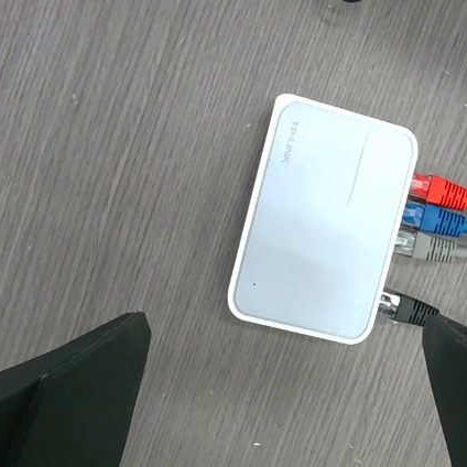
Looking at the picture, what's the actual width of the switch (inches)?
=> 3 in
wondering how long the switch is
(Unit: inches)
=> 4 in
Compute the depth of the switch in camera coordinates. (Unit: inches)
=> 9 in
